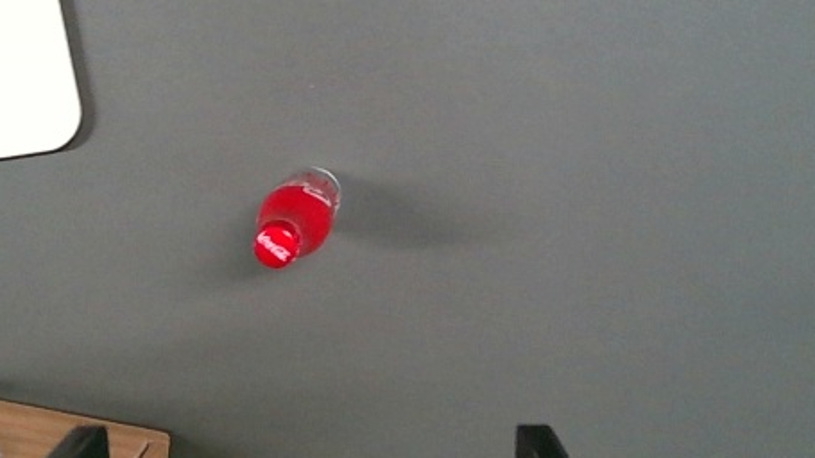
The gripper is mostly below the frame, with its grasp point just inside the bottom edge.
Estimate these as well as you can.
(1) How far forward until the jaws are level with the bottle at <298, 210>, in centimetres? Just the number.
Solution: 35.0
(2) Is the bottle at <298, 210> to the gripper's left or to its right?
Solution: left
